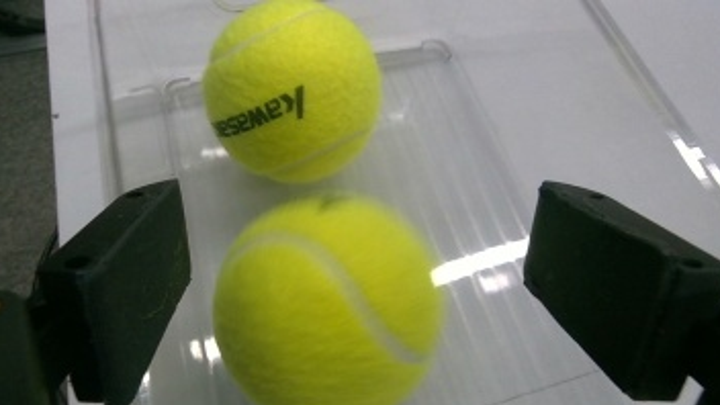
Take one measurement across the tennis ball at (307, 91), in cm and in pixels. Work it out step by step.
Actual size: about 6.2 cm
Opposite edges: (203, 91), (379, 91)
Size in pixels = 379 - 203 = 176 px
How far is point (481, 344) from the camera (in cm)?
17.6
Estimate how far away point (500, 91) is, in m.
0.230
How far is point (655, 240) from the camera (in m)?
0.075
